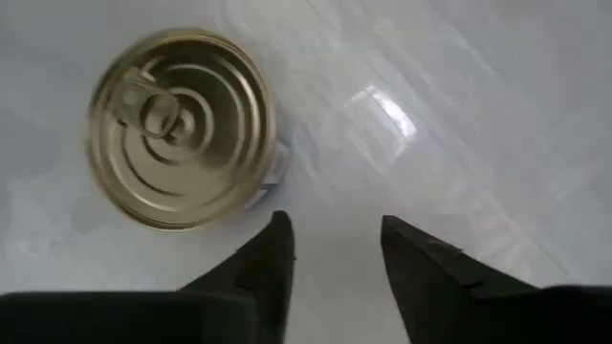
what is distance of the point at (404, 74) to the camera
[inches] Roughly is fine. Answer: 6 in
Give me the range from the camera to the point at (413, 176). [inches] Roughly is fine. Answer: 6 in
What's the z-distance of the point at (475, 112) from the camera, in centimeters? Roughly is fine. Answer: 15 cm
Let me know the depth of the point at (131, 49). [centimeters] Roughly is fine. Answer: 13 cm
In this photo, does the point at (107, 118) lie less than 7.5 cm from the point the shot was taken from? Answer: no
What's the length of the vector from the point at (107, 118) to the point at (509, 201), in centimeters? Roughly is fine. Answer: 18 cm
